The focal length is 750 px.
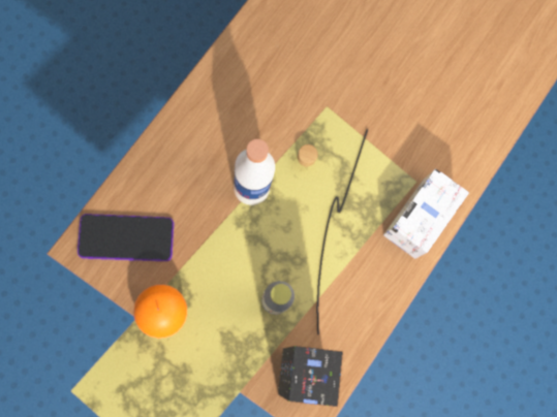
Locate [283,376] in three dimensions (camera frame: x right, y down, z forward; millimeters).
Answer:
(8, 253, 1125)

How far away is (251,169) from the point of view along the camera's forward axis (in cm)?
108.3

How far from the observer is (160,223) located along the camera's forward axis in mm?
1228

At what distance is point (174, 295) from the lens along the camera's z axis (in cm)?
115.0

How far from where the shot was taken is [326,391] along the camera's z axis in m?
1.001

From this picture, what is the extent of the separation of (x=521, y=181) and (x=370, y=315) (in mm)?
1027

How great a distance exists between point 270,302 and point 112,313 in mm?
907

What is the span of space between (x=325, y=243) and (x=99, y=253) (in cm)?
36.8

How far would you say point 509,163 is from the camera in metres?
2.084

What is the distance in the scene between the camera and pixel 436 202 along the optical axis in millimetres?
1197

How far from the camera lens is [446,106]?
131.4 cm

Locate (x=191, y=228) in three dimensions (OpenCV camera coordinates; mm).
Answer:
(-144, 33, 1239)

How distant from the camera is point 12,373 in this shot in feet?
6.164

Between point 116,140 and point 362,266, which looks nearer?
point 362,266

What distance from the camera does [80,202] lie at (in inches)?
77.79

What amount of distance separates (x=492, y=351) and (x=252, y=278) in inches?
39.39

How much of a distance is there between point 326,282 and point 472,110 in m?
0.404

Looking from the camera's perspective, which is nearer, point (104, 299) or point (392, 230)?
point (392, 230)

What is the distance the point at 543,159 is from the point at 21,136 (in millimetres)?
1433

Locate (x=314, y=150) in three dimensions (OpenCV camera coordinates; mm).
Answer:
(61, -98, 1254)
